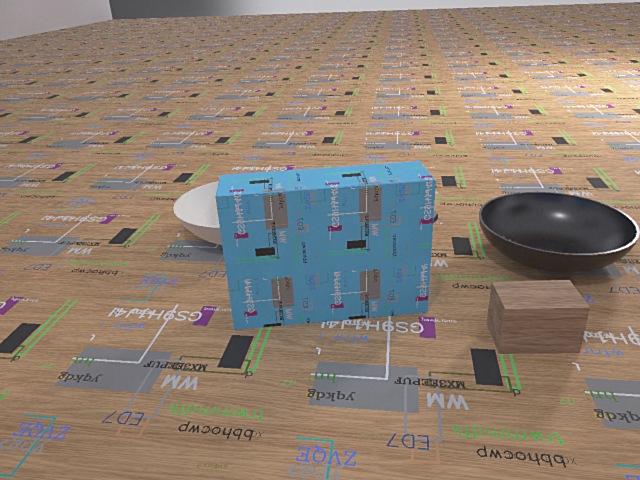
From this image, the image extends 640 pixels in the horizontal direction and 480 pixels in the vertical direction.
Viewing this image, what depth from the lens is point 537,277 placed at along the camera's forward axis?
2.177ft

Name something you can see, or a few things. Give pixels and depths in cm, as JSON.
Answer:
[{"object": "bowl", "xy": [557, 231], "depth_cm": 75.4}]

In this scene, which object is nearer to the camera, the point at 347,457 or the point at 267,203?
the point at 347,457

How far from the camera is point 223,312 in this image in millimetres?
623

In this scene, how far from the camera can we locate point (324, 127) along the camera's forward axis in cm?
132.8

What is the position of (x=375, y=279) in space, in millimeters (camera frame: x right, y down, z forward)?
(60, 43, 579)

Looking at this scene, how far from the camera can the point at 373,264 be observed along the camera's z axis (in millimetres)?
570

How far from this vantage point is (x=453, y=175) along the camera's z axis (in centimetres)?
99.3

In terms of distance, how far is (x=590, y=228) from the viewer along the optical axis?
0.734 meters

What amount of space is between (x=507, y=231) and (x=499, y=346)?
10.34 inches

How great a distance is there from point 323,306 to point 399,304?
0.086 metres

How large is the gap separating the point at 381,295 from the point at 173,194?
1.715 ft

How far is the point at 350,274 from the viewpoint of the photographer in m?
0.573

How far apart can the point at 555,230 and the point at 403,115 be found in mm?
728

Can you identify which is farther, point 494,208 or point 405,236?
point 494,208

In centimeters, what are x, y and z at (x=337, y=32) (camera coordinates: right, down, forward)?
(10.7, -127.2, 325.6)

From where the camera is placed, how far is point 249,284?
0.566 m

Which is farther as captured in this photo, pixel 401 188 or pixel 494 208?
pixel 494 208
